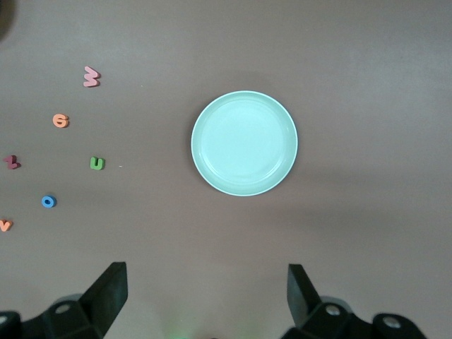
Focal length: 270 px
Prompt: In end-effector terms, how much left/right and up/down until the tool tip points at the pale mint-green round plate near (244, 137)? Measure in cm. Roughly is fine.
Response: 5 cm right, 8 cm up

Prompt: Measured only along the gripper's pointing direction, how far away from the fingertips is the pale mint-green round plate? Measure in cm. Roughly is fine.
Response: 37 cm

